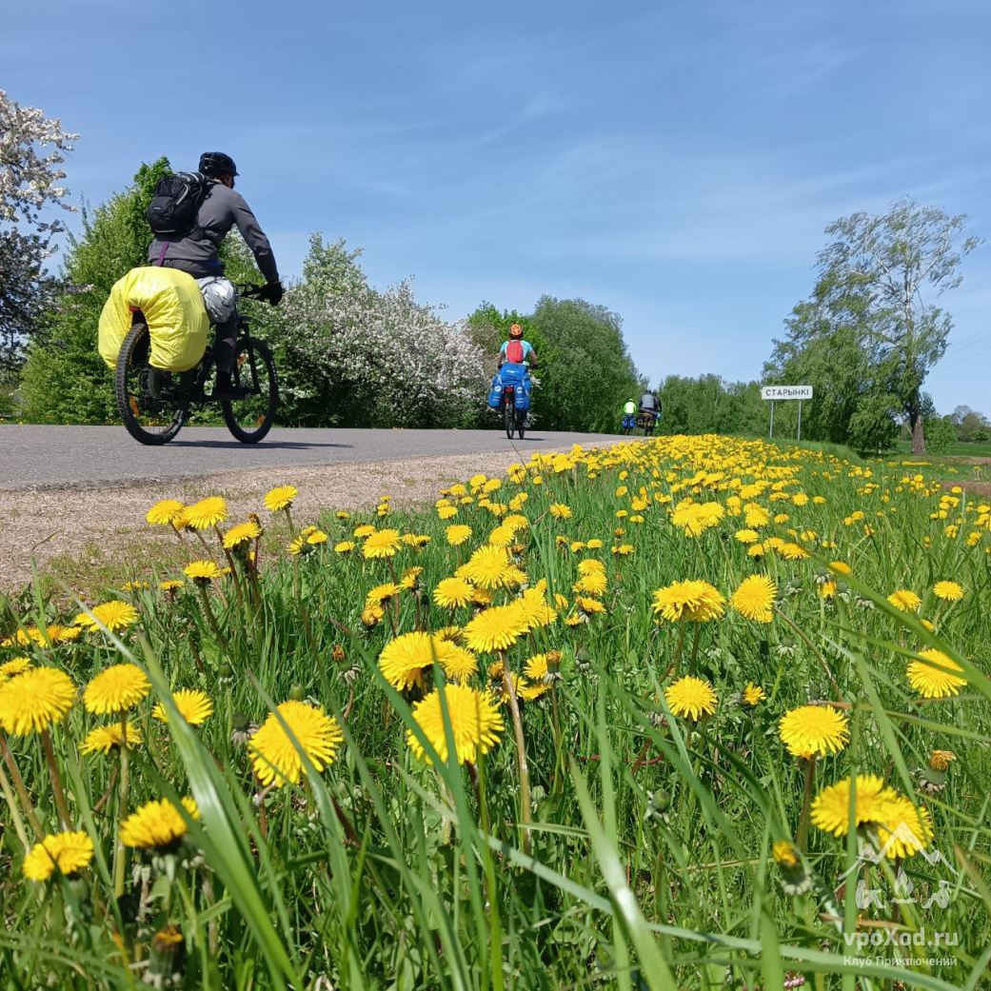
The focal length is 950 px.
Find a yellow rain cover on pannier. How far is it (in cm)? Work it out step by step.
Location: (161, 315)
Edge pixels: (107, 299), (206, 334)
Apparent size = sqrt((206 - 107)**2 + (334 - 299)**2) = 105 px
Real size ~ 53.7 cm
Depth = focal length * real size / apparent size = 950 * 53.7 / 105 = 485.9 cm
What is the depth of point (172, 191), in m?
5.220
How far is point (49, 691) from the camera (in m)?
1.922
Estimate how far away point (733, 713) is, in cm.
229.8
